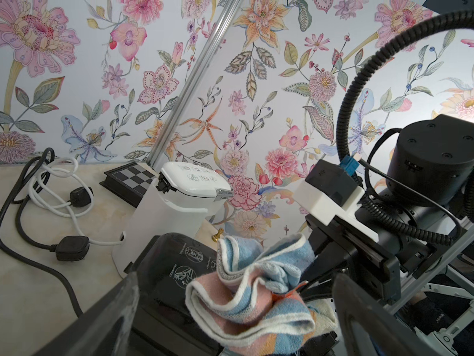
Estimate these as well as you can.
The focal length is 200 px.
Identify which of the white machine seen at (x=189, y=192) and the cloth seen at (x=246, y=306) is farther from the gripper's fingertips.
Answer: white machine
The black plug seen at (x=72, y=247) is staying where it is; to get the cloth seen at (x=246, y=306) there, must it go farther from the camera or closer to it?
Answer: farther
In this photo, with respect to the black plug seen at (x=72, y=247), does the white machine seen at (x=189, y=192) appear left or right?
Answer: right
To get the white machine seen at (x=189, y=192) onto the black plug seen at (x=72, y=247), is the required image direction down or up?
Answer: down
